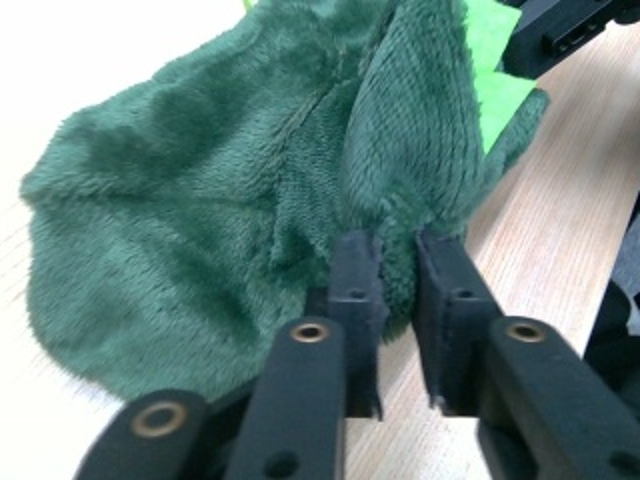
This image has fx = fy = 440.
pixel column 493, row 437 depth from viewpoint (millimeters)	68
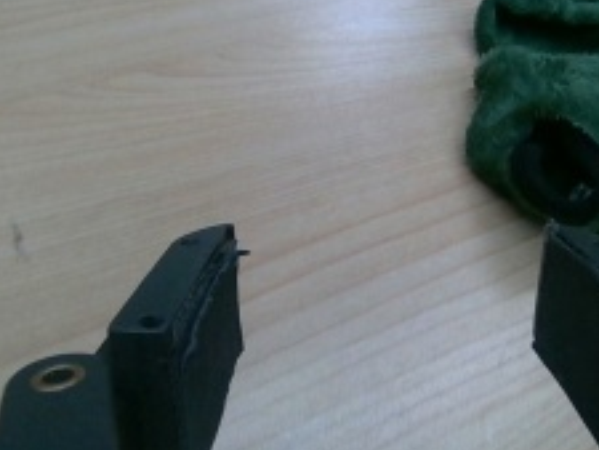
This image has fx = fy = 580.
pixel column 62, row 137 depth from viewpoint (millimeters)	220
